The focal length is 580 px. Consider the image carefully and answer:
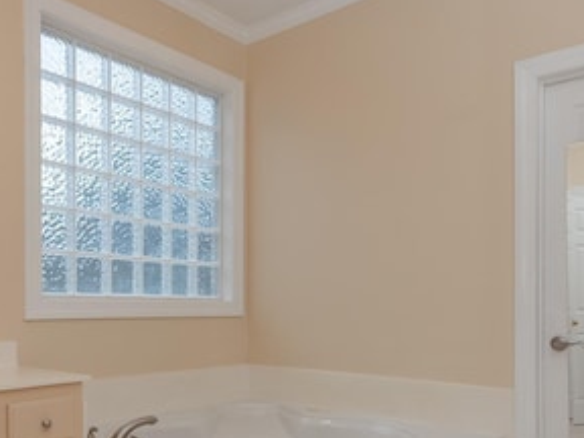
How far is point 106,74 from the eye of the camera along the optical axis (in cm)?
305

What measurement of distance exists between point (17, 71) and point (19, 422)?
1.51 meters

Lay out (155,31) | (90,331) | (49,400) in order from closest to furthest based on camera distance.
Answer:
1. (49,400)
2. (90,331)
3. (155,31)

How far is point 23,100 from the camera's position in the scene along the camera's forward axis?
8.20ft

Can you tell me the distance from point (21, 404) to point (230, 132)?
7.35 ft

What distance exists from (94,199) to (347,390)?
168cm

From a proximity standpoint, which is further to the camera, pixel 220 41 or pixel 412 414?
pixel 220 41

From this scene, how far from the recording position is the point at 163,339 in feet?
9.97

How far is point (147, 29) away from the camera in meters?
3.16

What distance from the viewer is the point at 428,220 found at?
9.95 ft

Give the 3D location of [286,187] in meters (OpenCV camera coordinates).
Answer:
(-0.05, -0.17, 3.53)

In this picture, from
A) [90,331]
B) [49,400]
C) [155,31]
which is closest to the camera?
[49,400]

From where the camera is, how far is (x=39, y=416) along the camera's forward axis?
6.13 ft

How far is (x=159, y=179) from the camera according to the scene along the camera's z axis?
10.7 feet

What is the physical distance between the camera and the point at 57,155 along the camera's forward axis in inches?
107

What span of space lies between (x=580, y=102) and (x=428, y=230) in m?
0.82

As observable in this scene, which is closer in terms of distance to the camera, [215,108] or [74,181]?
[74,181]

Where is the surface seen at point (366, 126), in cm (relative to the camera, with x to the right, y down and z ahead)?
(38, -48, 329)

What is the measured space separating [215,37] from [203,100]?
362 mm

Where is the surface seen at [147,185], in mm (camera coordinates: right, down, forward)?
(-808, -178, 3173)

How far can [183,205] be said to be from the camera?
11.2ft

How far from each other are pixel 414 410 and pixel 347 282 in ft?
2.48
